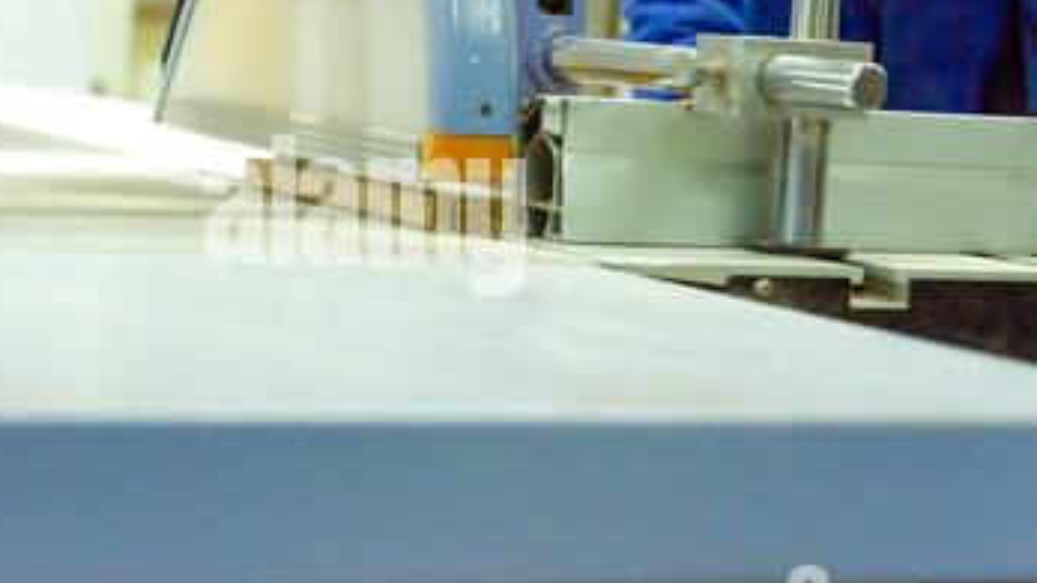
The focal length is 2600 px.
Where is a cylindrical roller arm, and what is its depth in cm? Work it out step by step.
Location: (623, 64)
Opposite edges: (548, 55), (703, 70)
Apparent span = √((703 − 548)² + (70 − 55)²) = 156 px
Physical span ≈ 11.2 cm
Distance = focal length × physical span / apparent span = 2600 × 11.2 / 156 = 186.7 cm
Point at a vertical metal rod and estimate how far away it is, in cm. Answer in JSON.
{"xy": [814, 19], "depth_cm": 179.0}
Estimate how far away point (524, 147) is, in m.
1.851
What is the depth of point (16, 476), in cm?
112.1
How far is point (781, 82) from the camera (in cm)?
173.5
